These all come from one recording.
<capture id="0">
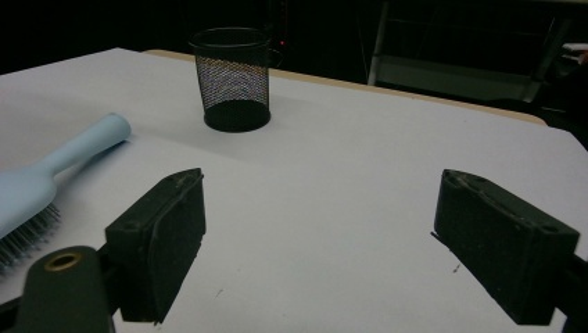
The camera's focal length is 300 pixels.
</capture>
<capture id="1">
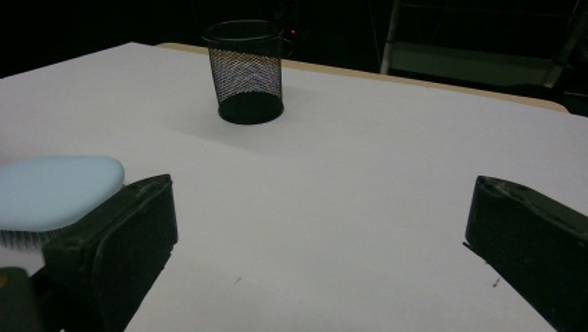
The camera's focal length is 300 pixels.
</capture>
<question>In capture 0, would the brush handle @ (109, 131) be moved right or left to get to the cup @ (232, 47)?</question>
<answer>right</answer>
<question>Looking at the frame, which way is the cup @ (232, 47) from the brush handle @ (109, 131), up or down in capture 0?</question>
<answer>up</answer>
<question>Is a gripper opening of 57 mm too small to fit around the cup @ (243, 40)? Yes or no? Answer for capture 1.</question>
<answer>yes</answer>
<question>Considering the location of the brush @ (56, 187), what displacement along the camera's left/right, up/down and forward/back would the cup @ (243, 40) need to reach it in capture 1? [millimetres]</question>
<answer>left 110 mm, down 138 mm, back 95 mm</answer>
